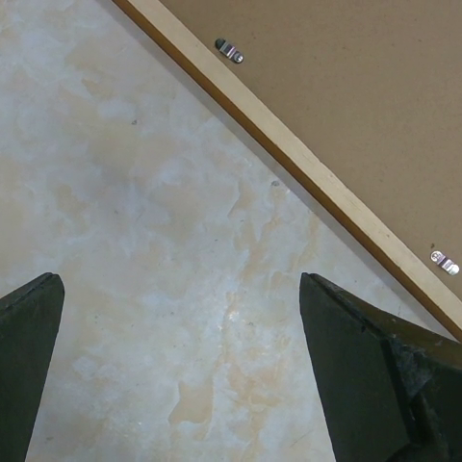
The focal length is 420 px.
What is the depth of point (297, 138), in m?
0.297
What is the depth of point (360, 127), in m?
0.304
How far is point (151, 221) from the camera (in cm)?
29.0
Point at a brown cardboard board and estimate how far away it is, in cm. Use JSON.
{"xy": [423, 91], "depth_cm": 31.1}
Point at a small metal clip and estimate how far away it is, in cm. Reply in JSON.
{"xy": [225, 47], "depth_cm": 28.8}
